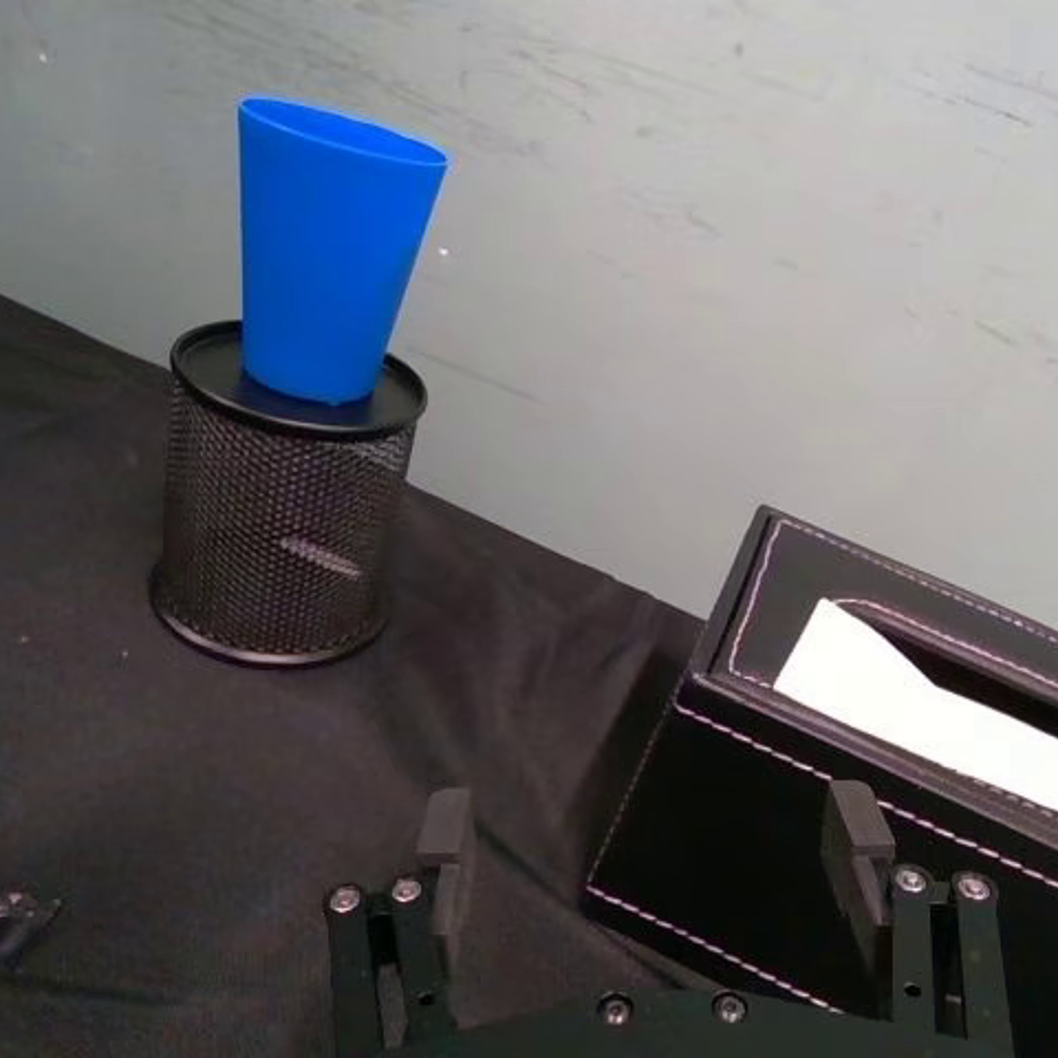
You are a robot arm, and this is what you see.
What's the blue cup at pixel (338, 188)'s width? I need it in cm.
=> 5.0
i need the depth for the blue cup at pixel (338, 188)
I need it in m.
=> 0.242
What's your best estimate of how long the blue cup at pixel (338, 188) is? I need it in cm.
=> 9.4
